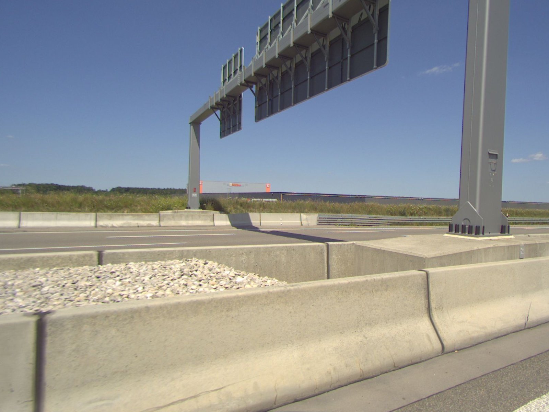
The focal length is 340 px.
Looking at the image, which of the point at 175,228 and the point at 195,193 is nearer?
the point at 175,228

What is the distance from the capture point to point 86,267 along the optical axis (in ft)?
12.8

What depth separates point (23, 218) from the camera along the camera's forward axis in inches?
752

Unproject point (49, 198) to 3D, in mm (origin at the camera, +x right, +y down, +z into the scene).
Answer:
(-14267, -451, 22505)

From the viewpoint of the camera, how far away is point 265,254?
5.42 m

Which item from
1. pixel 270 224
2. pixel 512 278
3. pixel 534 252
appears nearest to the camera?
pixel 512 278

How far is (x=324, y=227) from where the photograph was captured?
22.2m

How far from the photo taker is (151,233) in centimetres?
1597

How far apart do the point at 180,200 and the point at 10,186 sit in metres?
10.2

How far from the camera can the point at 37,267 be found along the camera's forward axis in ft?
12.7

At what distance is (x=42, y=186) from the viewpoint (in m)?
23.6

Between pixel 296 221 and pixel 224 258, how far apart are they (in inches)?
852

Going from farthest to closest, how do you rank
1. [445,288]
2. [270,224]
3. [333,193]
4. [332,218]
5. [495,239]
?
[333,193] > [332,218] > [270,224] > [495,239] > [445,288]

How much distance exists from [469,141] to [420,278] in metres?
3.42

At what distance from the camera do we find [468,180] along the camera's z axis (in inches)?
231

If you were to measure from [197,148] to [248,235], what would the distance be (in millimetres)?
11857

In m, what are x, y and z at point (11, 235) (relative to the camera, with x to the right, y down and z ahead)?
(-10.51, 1.15, 14.24)

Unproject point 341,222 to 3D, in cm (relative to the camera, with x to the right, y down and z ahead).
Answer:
(574, 133, 2851)

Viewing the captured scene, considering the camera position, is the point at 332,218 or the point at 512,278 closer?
the point at 512,278

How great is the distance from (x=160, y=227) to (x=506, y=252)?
59.9 feet

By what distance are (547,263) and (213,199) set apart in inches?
951

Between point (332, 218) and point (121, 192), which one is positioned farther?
point (332, 218)

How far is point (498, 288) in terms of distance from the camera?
172 inches
